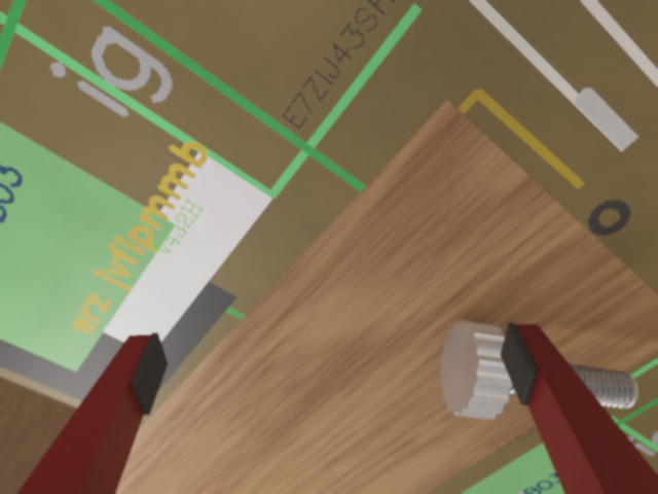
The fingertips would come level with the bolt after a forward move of 4.7 cm.
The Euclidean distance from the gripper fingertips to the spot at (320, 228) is 9.5 cm.
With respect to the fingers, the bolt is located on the right.
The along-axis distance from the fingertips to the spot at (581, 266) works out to 9.2 cm.
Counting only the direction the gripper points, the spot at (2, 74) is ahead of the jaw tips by 9.6 cm.
